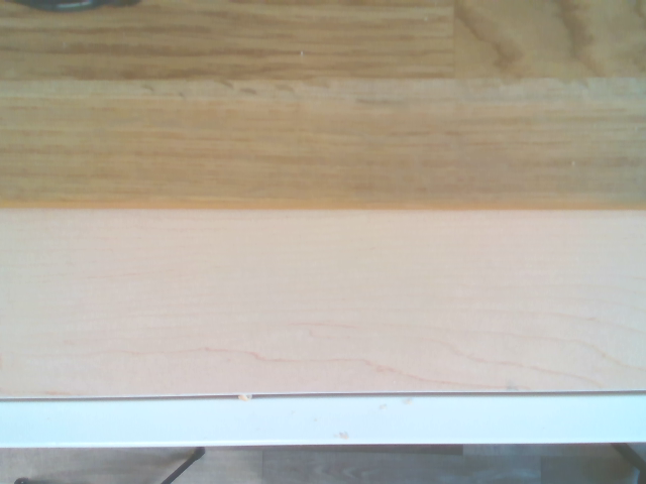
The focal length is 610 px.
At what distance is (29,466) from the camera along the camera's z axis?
652 mm

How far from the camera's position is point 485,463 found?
648 millimetres

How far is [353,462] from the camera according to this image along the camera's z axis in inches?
25.66

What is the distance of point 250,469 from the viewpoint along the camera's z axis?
0.654m

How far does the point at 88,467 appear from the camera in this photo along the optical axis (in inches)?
25.63
